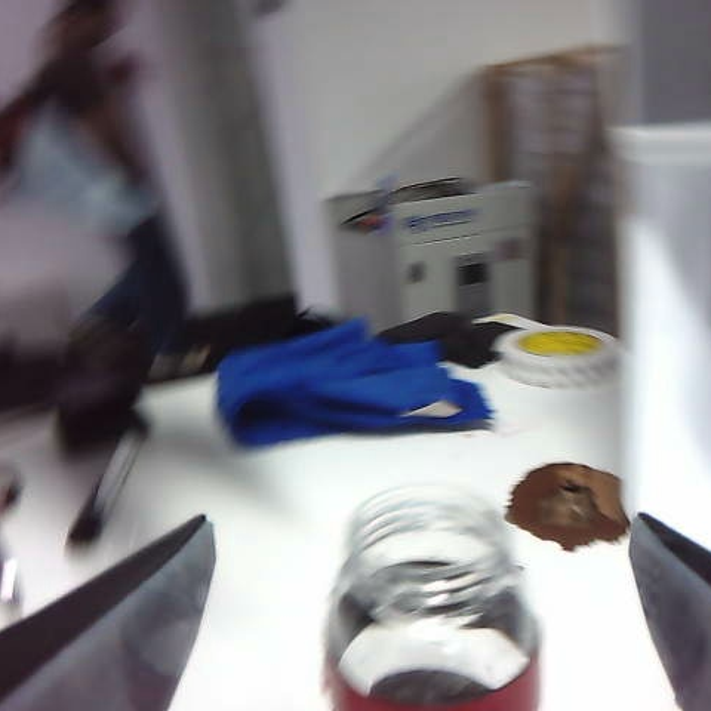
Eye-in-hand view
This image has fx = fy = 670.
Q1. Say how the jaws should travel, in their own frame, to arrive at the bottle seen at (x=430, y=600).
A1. Right by 0.5 inches, down by 2.5 inches and forward by 2.1 inches

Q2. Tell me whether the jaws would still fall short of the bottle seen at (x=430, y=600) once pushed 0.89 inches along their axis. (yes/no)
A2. Yes

